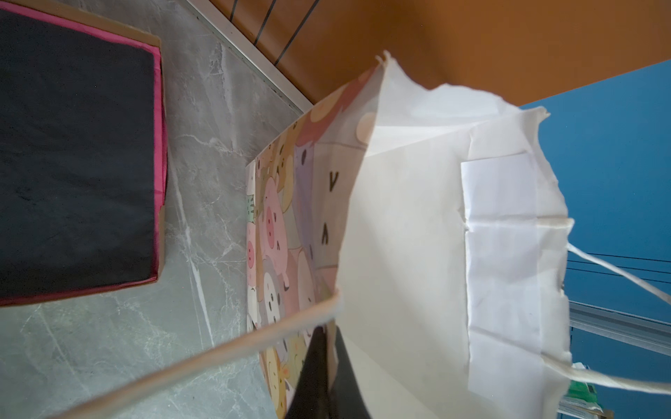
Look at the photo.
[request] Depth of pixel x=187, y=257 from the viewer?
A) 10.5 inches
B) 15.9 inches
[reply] A)
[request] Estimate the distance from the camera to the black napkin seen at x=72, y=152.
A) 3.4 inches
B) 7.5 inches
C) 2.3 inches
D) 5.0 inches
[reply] B)
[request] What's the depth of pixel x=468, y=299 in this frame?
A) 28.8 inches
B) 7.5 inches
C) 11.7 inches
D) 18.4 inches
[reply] B)
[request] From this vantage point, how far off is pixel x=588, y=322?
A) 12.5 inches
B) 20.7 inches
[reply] B)
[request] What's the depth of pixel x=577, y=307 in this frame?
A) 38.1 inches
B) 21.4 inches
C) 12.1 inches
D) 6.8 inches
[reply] B)
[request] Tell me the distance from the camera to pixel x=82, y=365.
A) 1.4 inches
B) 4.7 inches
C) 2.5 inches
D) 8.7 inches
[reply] D)
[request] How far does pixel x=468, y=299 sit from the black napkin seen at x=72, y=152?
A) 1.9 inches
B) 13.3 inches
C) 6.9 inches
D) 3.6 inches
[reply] B)
